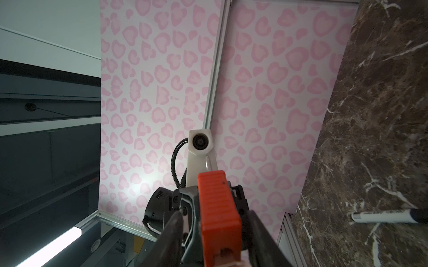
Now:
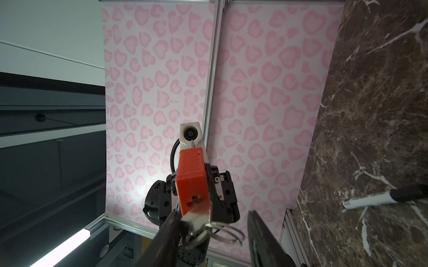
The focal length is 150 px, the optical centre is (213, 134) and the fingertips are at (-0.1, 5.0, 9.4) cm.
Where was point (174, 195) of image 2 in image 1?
[184, 216]
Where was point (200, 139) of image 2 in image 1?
[211, 148]
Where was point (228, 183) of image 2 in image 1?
[242, 201]
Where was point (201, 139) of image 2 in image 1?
[211, 148]
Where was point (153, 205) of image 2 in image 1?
[154, 216]
